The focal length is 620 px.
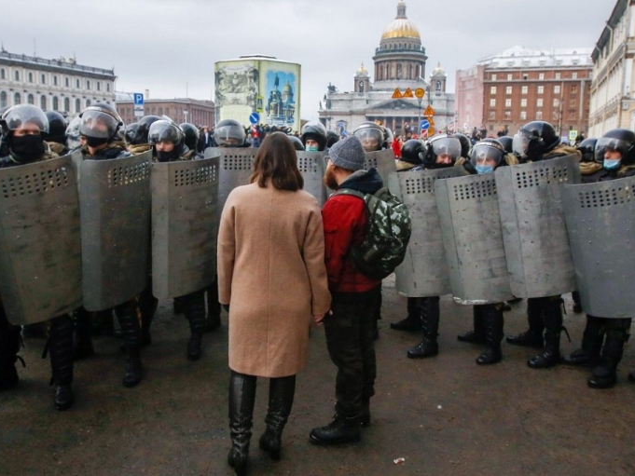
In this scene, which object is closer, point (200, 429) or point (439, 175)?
point (200, 429)

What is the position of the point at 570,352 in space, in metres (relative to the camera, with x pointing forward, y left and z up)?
(5.28, -2.16, -0.98)

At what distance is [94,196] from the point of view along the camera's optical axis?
3.93m

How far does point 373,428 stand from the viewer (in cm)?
391

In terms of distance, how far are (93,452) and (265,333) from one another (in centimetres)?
129

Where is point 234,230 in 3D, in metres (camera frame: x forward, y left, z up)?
(3.16, 0.43, 0.04)

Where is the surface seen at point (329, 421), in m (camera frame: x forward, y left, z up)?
(3.98, -0.08, -1.19)

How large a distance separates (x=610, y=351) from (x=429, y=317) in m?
1.36

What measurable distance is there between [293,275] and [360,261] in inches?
15.2

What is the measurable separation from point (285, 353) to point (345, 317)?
0.42 meters

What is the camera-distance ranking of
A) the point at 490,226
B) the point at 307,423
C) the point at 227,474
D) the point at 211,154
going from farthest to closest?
the point at 211,154 > the point at 490,226 > the point at 307,423 > the point at 227,474

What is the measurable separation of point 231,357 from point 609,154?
126 inches

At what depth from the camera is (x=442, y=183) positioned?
15.4 ft

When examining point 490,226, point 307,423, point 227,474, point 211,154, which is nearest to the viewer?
point 227,474

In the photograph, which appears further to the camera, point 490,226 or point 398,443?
point 490,226

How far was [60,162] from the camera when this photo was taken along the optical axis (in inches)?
148

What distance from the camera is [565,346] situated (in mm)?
5454

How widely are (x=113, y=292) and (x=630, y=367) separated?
406 centimetres

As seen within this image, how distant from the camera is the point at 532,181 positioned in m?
4.47

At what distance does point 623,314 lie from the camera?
14.0 ft

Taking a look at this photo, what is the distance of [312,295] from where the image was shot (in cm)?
330

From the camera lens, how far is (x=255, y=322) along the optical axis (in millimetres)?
3220

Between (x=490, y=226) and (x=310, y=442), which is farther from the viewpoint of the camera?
(x=490, y=226)
